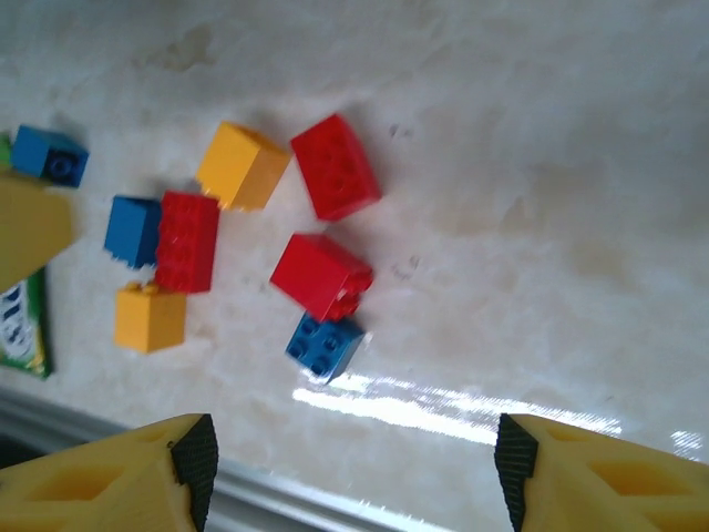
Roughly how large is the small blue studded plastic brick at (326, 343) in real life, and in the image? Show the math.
Real size ≈ 3.4 cm
Opposite edges: (296, 327), (350, 356)
Size in the image = √((350 − 296)² + (356 − 327)²) = 61 px
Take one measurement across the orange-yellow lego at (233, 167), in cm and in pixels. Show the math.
Real size ≈ 4.2 cm
Opposite edges: (206, 153), (273, 187)
Size in the image = √((273 − 206)² + (187 − 153)²) = 75 px
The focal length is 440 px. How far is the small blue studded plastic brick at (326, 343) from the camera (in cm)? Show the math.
Depth = focal length × real size ÷ size in the image = 440 × 3.4 ÷ 61 = 24.5 cm
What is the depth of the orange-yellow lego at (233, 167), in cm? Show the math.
Depth = focal length × real size ÷ size in the image = 440 × 4.2 ÷ 75 = 24.6 cm
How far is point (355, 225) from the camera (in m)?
0.25
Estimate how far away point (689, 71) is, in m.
0.18
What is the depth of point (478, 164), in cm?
21.8
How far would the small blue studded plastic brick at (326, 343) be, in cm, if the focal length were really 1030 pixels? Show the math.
Depth = focal length × real size ÷ size in the image = 1030 × 3.4 ÷ 61 = 57.4 cm
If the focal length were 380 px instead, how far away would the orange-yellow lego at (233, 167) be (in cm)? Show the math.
Depth = focal length × real size ÷ size in the image = 380 × 4.2 ÷ 75 = 21.3 cm
